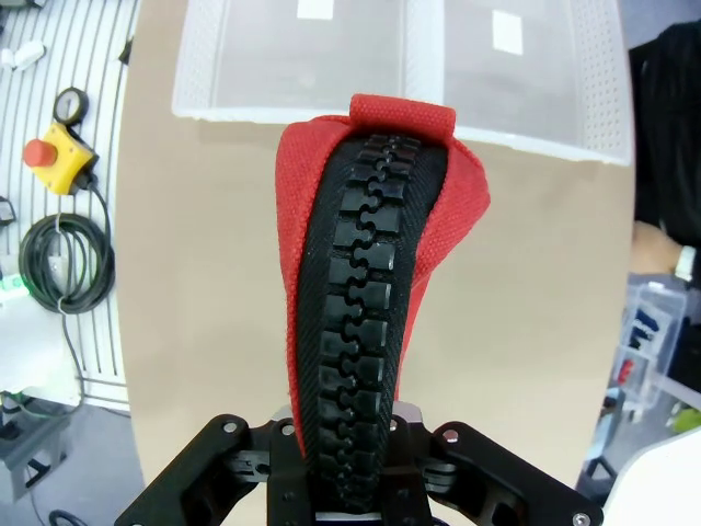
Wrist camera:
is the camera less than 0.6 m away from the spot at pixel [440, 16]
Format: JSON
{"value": true}
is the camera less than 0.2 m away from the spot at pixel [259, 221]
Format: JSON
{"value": false}
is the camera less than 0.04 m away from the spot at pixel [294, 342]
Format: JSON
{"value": false}
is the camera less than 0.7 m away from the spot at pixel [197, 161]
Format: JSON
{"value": true}
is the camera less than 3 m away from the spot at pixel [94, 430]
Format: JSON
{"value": true}
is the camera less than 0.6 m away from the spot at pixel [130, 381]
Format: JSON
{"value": true}
